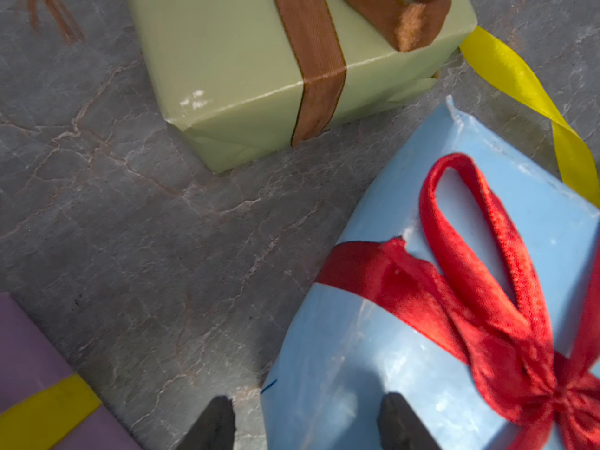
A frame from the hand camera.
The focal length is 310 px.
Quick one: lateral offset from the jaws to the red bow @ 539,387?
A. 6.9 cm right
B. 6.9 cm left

A

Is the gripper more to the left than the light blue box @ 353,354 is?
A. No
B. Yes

B

